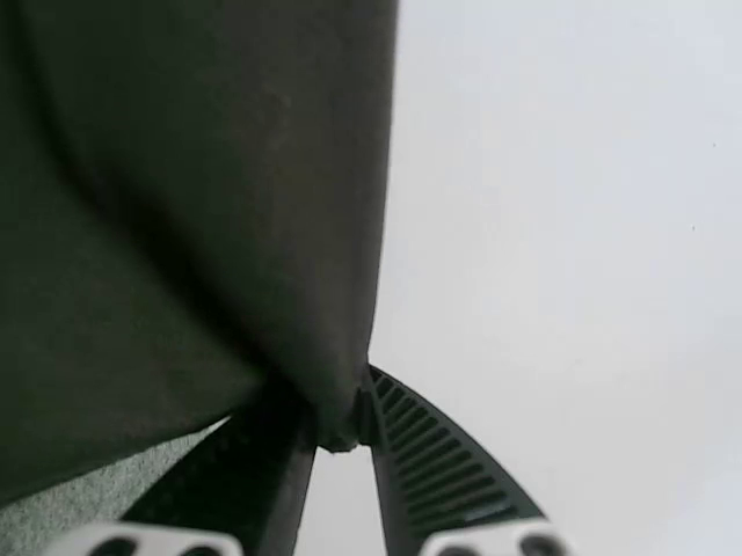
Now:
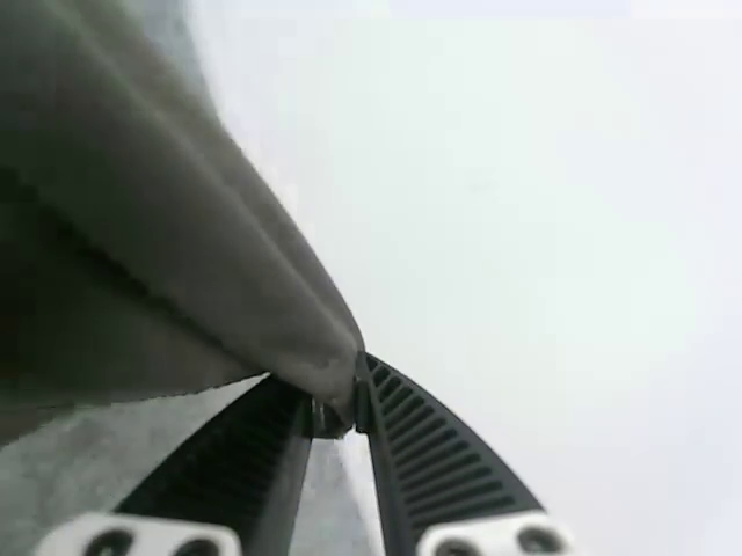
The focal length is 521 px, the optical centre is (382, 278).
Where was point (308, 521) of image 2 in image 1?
hidden
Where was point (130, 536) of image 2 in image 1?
on the gripper
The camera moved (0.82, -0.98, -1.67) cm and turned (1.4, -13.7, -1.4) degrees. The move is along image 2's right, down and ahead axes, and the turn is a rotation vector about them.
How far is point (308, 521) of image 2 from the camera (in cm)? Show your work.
Same point in image 1: hidden, so can't triangulate
Depth by eye ≈ 36.4 cm
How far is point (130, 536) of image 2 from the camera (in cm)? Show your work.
Same point in image 1: it moves with the camera, so can't triangulate
Depth by eye ≈ 6.9 cm
